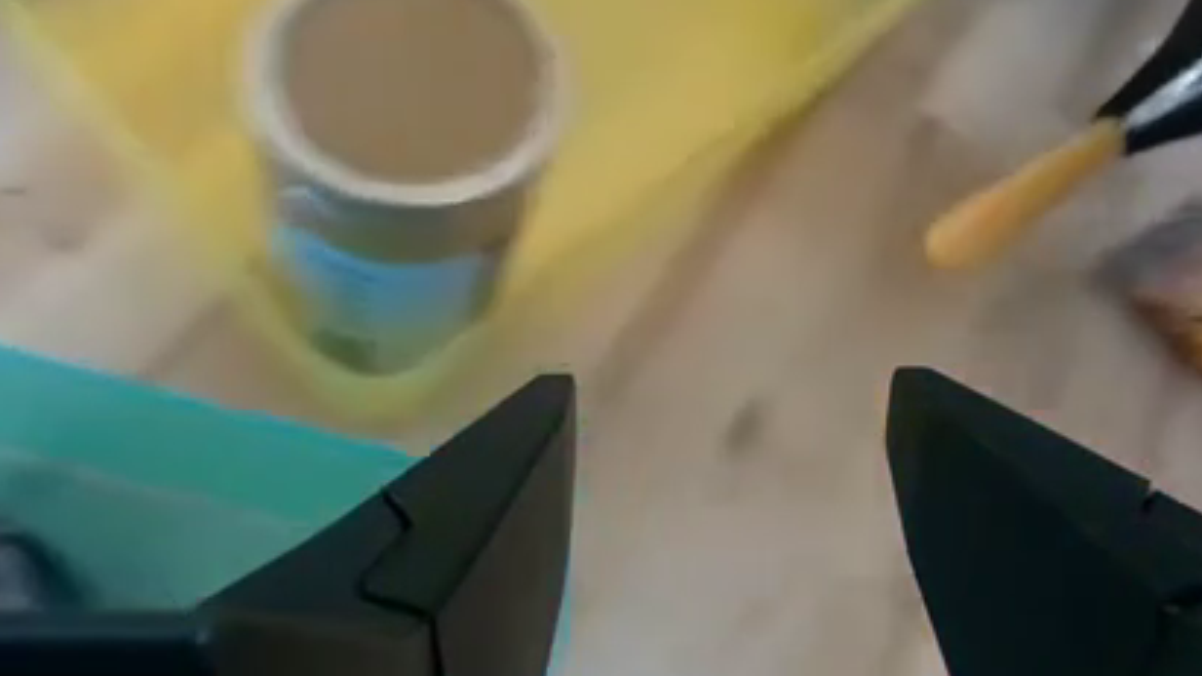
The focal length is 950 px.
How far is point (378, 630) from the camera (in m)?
0.052
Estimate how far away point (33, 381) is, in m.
0.193
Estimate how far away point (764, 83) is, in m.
0.349
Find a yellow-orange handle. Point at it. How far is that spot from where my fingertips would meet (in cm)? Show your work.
Where the fingertips would meet: at (736, 409), depth ≈ 11.0 cm
Yellow-orange handle: at (987, 220), depth ≈ 32.6 cm
Forward = object depth − fingertip depth = 32.6 − 11.0 = 21.6 cm
Right of the fingertips ≈ 10.7 cm
Down from the fingertips ≈ -2.7 cm
Straight-line distance = √(forward² + right² + down²) = √(21.6² + 10.7² + (-2.7)²) = 24.3 cm
